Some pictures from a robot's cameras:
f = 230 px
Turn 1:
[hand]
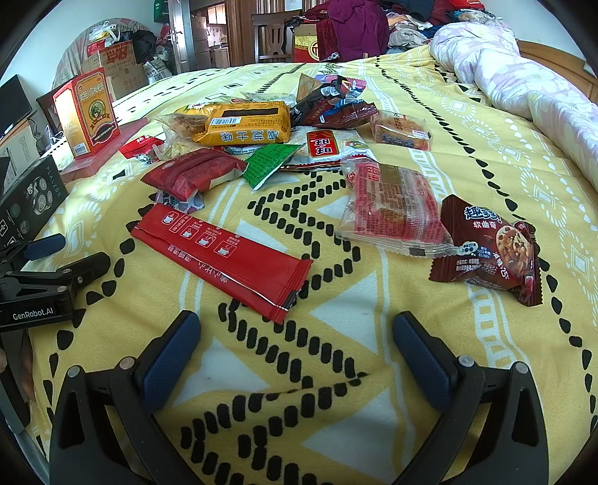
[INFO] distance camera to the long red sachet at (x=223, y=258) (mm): 116
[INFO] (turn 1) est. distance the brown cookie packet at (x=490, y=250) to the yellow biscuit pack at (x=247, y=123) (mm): 223
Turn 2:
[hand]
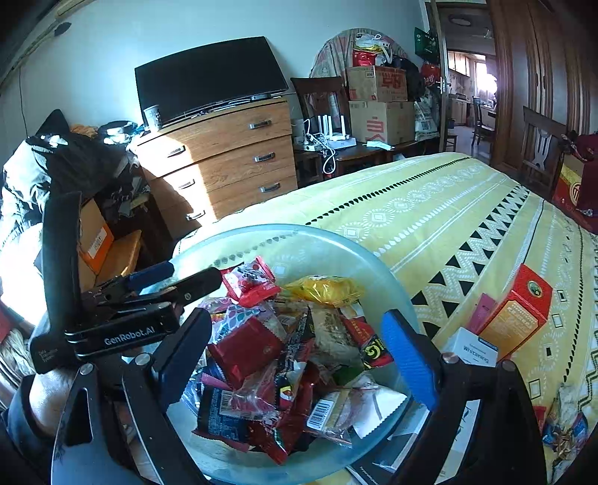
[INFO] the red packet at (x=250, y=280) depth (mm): 341
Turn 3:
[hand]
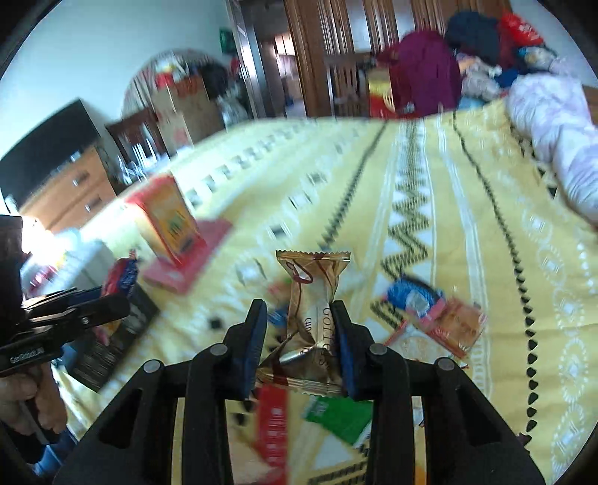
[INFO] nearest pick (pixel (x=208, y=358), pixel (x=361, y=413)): pixel (x=208, y=358)
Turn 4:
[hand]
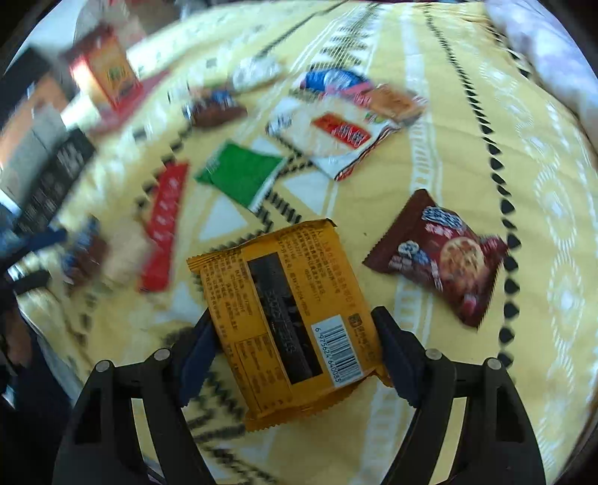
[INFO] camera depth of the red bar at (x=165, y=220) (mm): 165
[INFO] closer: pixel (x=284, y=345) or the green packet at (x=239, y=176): pixel (x=284, y=345)
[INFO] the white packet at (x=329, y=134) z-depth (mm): 161
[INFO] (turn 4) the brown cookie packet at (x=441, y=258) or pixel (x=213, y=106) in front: brown cookie packet at (x=441, y=258)
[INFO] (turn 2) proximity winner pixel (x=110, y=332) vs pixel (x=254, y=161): pixel (x=110, y=332)
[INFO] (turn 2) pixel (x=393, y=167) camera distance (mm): 773
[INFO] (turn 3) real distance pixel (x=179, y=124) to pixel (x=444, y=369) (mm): 1839
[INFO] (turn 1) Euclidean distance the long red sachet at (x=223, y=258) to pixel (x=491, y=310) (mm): 154
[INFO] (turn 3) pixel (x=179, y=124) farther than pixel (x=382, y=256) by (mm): 1005
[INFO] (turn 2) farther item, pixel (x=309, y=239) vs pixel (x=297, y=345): pixel (x=309, y=239)
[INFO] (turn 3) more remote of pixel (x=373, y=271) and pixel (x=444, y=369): pixel (x=373, y=271)
